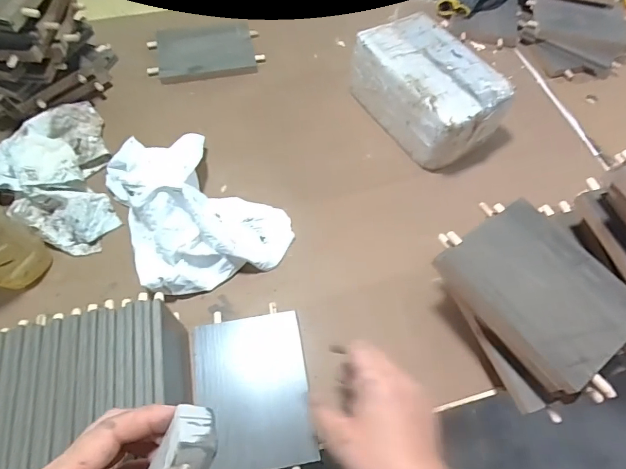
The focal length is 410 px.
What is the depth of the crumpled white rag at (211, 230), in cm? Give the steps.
Opposite edges: (127, 218), (290, 220)
Actual size ≈ 19.9 cm
Size in the image = √((290 - 127)² + (220 - 218)²) = 163 px
Depth = focal length · actual size / size in the image = 410 · 19.9 / 163 = 50.1 cm
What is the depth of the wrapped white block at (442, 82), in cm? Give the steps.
Opposite edges: (367, 28), (481, 143)
Actual size ≈ 23.4 cm
Size in the image = √((481 - 367)² + (143 - 28)²) = 162 px
Depth = focal length · actual size / size in the image = 410 · 23.4 / 162 = 59.2 cm
